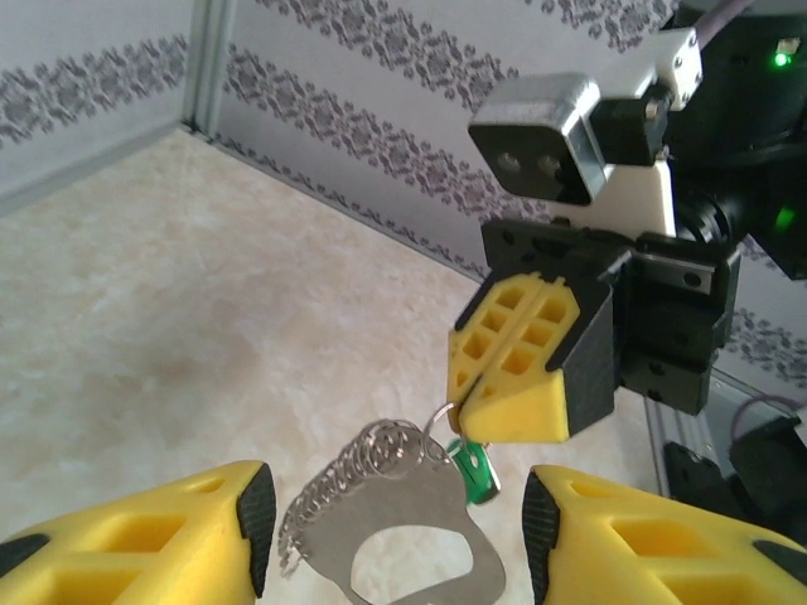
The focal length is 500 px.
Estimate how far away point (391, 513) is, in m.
0.178
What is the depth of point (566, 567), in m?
0.072
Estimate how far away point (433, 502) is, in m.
0.178
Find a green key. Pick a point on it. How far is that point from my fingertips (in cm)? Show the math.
Where the fingertips would meet: at (399, 487), depth ~ 9.4 cm
Green key: at (476, 474), depth ~ 18.3 cm
Forward = object depth - fingertip depth = 18.3 - 9.4 = 8.9 cm
Right of the fingertips ~ 2.9 cm
Down from the fingertips ~ 2.8 cm
Distance = sqrt(forward**2 + right**2 + down**2) = sqrt(8.9**2 + 2.9**2 + 2.8**2) = 9.8 cm
